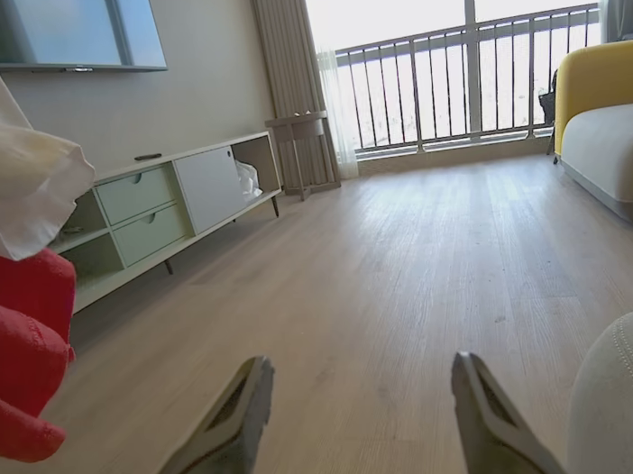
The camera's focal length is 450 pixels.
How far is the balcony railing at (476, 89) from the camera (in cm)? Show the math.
Real span ~ 75.5 cm
Edge pixels: (465, 27), (484, 135)
Span in pixels = sqrt((484 - 465)**2 + (135 - 27)**2) = 110 px
Depth = focal length * real span / span in pixels = 450 * 75.5 / 110 = 308.9 cm
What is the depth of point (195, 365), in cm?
121.5
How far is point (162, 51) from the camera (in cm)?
209.9
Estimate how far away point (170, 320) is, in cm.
151.8
